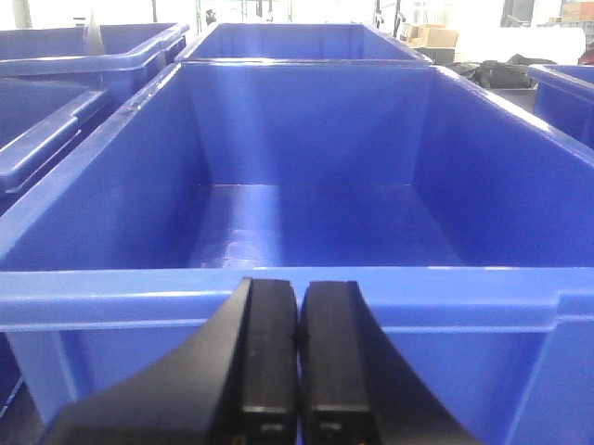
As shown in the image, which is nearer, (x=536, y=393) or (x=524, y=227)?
(x=536, y=393)

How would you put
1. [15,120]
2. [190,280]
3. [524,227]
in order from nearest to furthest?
1. [190,280]
2. [524,227]
3. [15,120]

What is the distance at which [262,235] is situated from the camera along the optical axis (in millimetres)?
513

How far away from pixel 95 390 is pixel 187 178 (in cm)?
35.5

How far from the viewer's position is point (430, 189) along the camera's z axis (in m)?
0.570

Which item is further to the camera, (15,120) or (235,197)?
(235,197)

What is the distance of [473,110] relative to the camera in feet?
1.532

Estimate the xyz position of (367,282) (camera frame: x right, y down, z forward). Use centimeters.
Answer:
(3.0, 3.0, 17.0)

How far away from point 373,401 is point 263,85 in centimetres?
54.1

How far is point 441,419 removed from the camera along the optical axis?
0.226ft

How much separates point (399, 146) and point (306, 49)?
47.3 cm

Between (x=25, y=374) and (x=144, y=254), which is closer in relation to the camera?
(x=25, y=374)

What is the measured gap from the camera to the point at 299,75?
579 mm

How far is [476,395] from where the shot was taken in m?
0.200

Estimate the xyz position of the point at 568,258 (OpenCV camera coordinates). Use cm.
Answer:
(19.2, 3.9, 31.5)

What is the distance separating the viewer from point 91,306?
6.38 inches

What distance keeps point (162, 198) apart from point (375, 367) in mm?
381

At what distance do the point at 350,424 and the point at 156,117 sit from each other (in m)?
0.401

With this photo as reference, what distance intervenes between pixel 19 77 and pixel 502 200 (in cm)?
48.7

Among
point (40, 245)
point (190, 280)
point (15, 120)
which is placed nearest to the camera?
point (190, 280)

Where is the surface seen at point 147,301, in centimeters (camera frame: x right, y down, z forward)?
(-4.9, 3.5, 16.1)

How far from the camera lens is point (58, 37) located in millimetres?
783

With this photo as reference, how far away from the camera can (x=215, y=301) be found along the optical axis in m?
0.161
